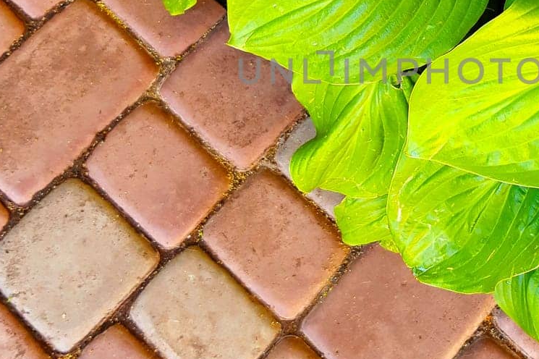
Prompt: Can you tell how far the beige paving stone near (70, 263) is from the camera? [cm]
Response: I'd say 111cm.

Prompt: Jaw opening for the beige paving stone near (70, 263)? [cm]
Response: Maybe 11cm.

